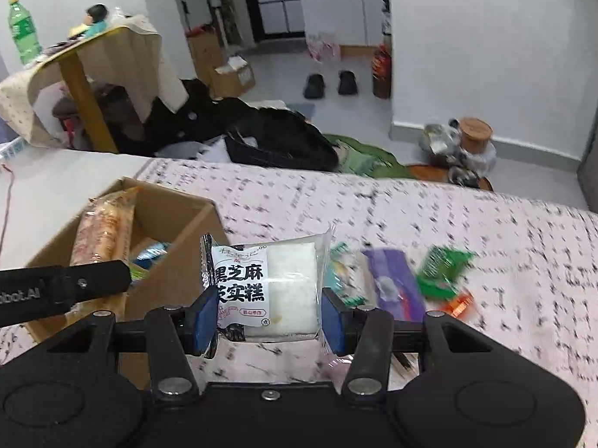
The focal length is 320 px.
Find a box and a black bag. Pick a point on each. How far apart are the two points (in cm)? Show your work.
Box: pixel (207, 53), depth: about 179.0 cm
Black bag: pixel (291, 143), depth: about 109.8 cm
Gap in the image plane: about 87.7 cm
Depth gap = 179.0 - 109.8 = 69.2 cm
Distance = sqrt(gap in the image plane^2 + depth gap^2) = sqrt(87.7^2 + 69.2^2) = 111.7 cm
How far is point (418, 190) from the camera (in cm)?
38.4
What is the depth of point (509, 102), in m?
0.952
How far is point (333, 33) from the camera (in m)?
2.170
